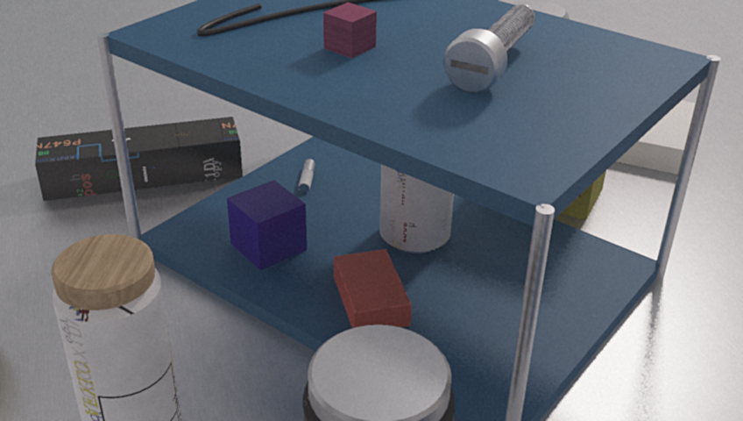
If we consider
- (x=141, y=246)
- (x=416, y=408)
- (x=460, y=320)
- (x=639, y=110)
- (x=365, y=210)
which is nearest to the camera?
(x=416, y=408)

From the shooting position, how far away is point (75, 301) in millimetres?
485

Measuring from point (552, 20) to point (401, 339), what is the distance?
33.0 centimetres

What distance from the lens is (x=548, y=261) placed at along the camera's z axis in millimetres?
720

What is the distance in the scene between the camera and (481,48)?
0.55m

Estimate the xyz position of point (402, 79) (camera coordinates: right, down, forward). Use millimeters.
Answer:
(21, -88, 583)

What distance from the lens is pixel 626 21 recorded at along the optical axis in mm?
1203

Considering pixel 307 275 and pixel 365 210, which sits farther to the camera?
pixel 365 210

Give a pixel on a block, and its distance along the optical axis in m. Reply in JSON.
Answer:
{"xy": [371, 289], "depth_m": 0.651}

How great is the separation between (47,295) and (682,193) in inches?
19.98

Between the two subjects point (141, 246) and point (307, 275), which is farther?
point (307, 275)

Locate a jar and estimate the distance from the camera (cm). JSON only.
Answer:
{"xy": [115, 330], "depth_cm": 49.4}

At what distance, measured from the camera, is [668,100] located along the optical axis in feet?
1.86

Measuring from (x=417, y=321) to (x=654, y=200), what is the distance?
303mm

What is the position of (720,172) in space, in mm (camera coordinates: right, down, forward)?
(349, -38, 870)

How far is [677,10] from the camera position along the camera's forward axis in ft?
4.08

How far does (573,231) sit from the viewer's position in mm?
756

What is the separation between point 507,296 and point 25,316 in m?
0.37

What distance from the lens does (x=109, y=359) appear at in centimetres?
50.4
